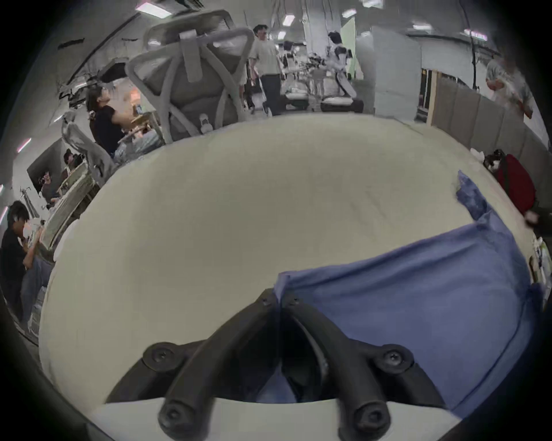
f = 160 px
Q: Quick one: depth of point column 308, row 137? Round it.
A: 41cm
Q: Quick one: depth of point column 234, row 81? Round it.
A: 55cm
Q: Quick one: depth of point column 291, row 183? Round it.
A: 27cm
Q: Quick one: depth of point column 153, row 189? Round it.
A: 33cm
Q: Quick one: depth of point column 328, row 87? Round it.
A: 238cm
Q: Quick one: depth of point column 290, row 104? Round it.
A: 273cm
